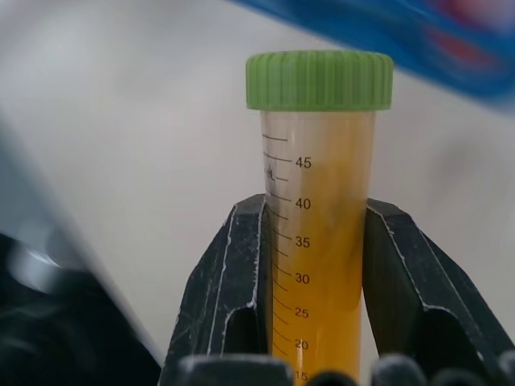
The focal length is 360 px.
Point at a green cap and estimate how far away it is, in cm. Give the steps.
Position in the image: (294, 80)
Opposite edges: (247, 80), (391, 80)
Size in pixels = 391 − 247 = 144 px
Physical size ≈ 3.2 cm
Depth = focal length × physical size ÷ size in pixels = 360 × 3.2 ÷ 144 = 8.0 cm
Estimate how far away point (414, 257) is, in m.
0.067
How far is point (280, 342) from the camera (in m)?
0.092
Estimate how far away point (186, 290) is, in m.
0.063
